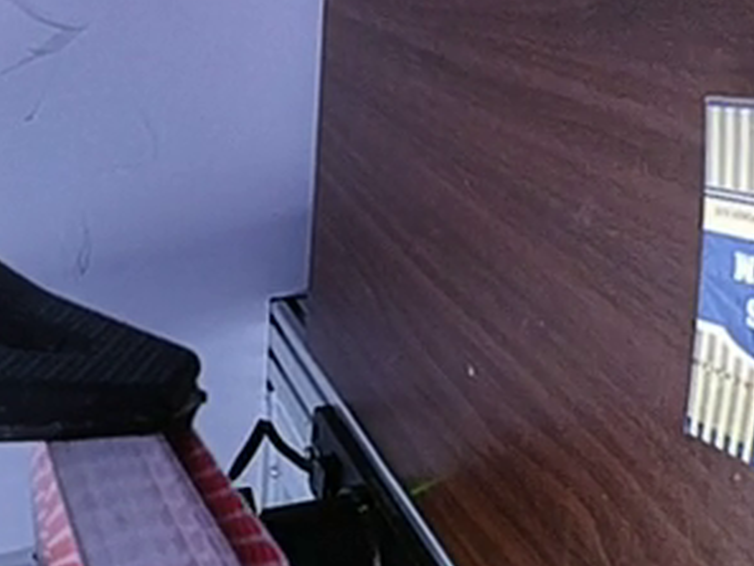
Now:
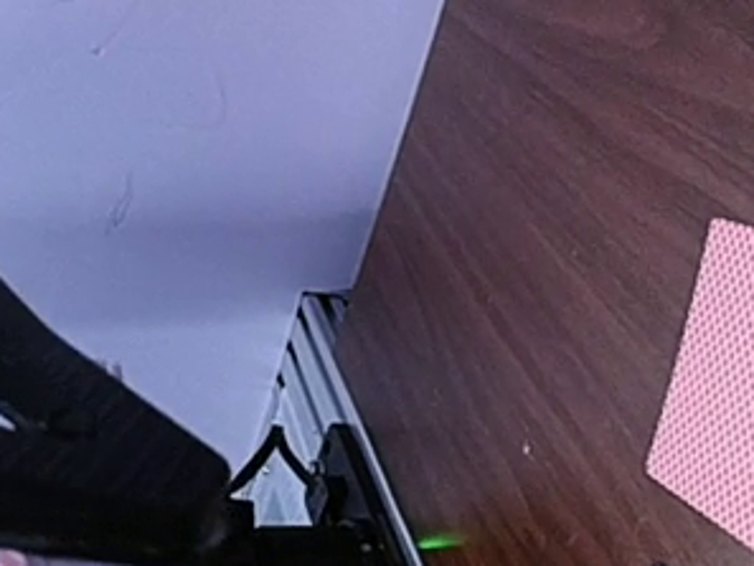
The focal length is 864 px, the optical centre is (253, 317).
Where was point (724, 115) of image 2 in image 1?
[550, 21]
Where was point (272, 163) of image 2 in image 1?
[211, 185]
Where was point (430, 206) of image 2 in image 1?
[351, 185]
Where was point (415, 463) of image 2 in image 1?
[390, 419]
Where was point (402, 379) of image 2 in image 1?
[363, 348]
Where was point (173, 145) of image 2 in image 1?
[118, 188]
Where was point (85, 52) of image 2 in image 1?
[18, 121]
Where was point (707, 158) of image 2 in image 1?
[546, 63]
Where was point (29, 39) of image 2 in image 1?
out of view
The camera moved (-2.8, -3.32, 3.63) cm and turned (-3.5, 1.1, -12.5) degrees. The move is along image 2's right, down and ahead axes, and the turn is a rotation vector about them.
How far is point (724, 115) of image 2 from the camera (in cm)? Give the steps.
Same point in image 1: (550, 21)
Lens distortion: too large to triangulate
Estimated depth ≈ 24.2 cm
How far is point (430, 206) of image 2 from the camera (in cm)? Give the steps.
Same point in image 1: (351, 185)
Lens distortion: small
With the camera's turn undone = (351, 185) rotated by (3.5, -1.1, 12.5) degrees = (367, 154)
Shift in x = 367 - 430 = -63 px
Pixels from centre = 367 - 253 = 114 px
Depth = (focal length · move right - pixels from centre · move ahead) / shift = (864 · (-2.8) - 114 · 3.63) / (-63) = (-2419.2 - 413.82) / (-63) = -2833.02 / (-63) = 45.0 cm
